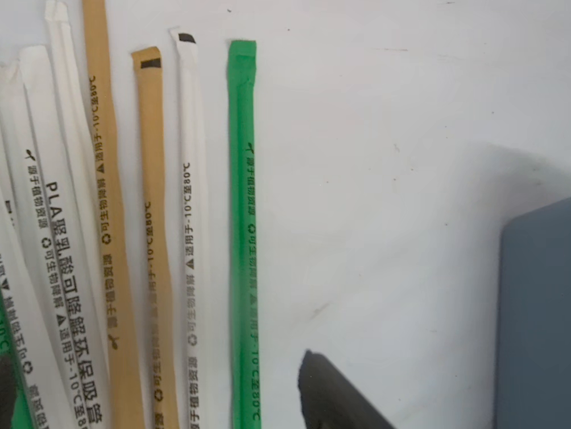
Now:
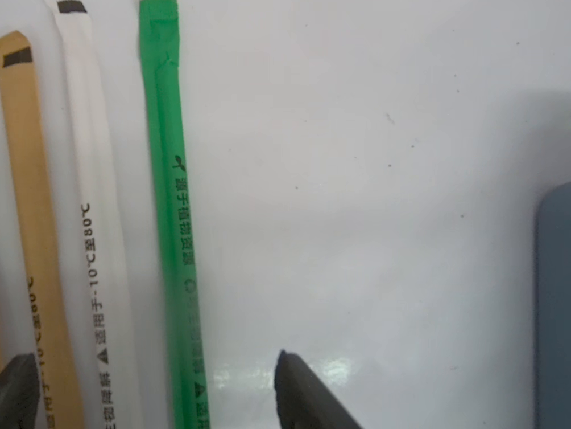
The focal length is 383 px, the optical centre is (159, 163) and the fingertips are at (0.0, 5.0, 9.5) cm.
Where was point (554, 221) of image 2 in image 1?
[512, 241]
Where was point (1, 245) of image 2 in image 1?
[129, 179]
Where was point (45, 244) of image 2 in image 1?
[158, 182]
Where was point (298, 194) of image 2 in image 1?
[329, 187]
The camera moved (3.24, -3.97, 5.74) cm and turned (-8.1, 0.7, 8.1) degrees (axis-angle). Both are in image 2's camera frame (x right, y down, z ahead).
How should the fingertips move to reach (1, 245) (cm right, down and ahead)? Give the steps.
In image 1: (129, 179)
Lens distortion: small
With the camera's turn undone = (129, 179) rotated by (8.1, -0.7, -8.1) degrees = (123, 129)
Shift in x = 123 - 1 = 122 px
Pixels from centre = 123 - 159 = -36 px
Depth = (focal length * move right - pixels from centre * move ahead) / shift = (383 * 3.24 - (-36) * 5.74) / 122 = (1240.92 - (-206.64)) / 122 = 1447.56 / 122 = 11.9 cm
Right of the camera = (x - centre x) * depth / focal length = (1 - 159) * 11.9 / 383 = -4.9 cm
Down from the camera = (y - centre y) * depth / focal length = (245 - 163) * 11.9 / 383 = 2.5 cm
From the fingertips = (right, down, depth) - fingertips = (-4.9, 2.5, 11.9) - (0.0, 5.0, 9.5) = (-4.9, -2.5, 2.4) cm
Between the fingers? no
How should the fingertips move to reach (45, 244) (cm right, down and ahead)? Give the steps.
In image 1: (158, 182)
Lens distortion: small
With the camera's turn undone = (158, 182) rotated by (8.1, -0.7, -8.1) degrees = (152, 128)
Shift in y = 128 - 244 = -116 px
Pixels from centre = 128 - 163 = -35 px
Depth = (focal length * move down - pixels from centre * move ahead) / shift = (383 * (-3.97) - (-35) * 5.74) / (-116) = (-1520.51 - (-200.9)) / (-116) = -1319.61 / (-116) = 11.4 cm
Right of the camera = (x - centre x) * depth / focal length = (45 - 159) * 11.4 / 383 = -3.4 cm
Down from the camera = (y - centre y) * depth / focal length = (244 - 163) * 11.4 / 383 = 2.4 cm
From the fingertips = (right, down, depth) - fingertips = (-3.4, 2.4, 11.4) - (0.0, 5.0, 9.5) = (-3.4, -2.6, 1.9) cm
Between the fingers? no
